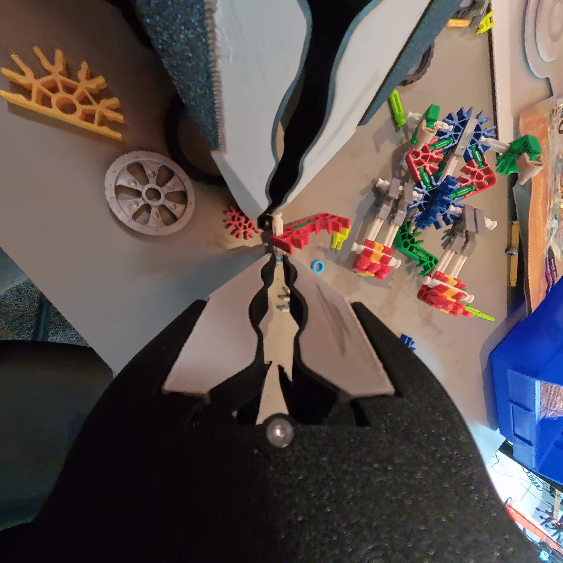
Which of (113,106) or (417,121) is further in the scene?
(417,121)

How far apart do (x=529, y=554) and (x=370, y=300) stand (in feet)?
0.56

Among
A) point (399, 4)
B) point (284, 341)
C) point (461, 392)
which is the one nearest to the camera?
point (399, 4)

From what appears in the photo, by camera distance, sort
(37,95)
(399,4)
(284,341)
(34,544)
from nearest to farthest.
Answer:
1. (34,544)
2. (399,4)
3. (37,95)
4. (284,341)

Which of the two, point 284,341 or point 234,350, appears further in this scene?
point 284,341

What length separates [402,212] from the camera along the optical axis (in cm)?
16.2

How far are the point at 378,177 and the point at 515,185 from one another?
196mm

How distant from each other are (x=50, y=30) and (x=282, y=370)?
20.7 cm

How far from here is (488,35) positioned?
200mm

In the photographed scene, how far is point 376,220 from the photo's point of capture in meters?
0.17

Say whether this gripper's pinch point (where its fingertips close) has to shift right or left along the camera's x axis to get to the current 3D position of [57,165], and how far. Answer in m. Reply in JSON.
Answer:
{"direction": "left", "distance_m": 0.098}

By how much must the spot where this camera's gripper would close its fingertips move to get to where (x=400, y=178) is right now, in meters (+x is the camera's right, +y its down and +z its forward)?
(0.095, -0.068, 0.037)

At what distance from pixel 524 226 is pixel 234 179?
34.5cm

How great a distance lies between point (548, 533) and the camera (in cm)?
355.9

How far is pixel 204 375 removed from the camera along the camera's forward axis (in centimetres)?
6.7

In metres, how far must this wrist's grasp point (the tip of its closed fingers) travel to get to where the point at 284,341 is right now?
0.06

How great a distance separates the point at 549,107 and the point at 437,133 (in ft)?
0.63

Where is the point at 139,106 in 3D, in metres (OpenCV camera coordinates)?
(-0.066, -0.082, 0.110)

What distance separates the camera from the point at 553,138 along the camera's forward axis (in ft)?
0.87

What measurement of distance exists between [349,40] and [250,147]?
3.9 centimetres

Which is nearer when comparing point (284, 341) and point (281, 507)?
point (281, 507)

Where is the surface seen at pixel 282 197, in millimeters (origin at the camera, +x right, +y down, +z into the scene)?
(1, -42, 119)

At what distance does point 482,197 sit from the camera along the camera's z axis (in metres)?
0.24

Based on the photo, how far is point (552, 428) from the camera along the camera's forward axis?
369 millimetres

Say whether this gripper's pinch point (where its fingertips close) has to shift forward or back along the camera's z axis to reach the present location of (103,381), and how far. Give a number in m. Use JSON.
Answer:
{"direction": "forward", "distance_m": 0.388}

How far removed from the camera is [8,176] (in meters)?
0.10

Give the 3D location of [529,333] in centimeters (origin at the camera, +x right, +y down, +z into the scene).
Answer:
(33.3, 7.0, 31.8)
